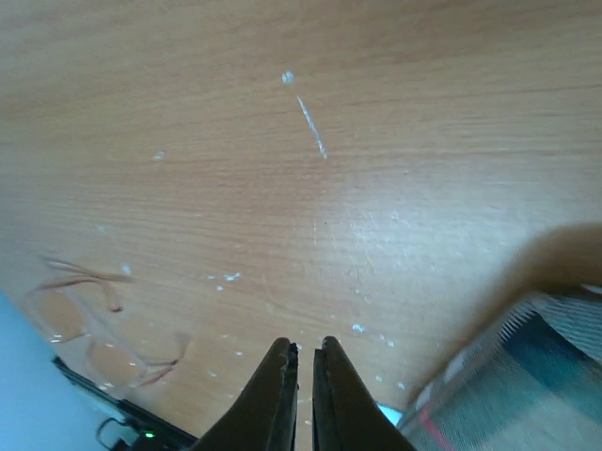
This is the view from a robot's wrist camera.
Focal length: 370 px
The camera's distance to the spot at pixel column 297, row 102 comes out to 131 millimetres.
Measured point to point, the spot at pixel column 561, row 394 and the spot at pixel column 535, row 37 are 101 millimetres apart.
Measured from the camera, the farther of the spot at pixel column 561, row 394 and the spot at pixel column 66, row 385 is the spot at pixel column 66, row 385.
The spot at pixel column 535, row 37 appears at a camera distance of 89 millimetres.
Measured from the camera, the closer of the spot at pixel column 122, row 132 and the spot at pixel column 63, row 211 is the spot at pixel column 122, row 132.
The depth of the spot at pixel column 33, row 423 is 696 millimetres.
A string stretched from the spot at pixel column 33, row 423 to the spot at pixel column 122, row 132 would measure 783 millimetres.
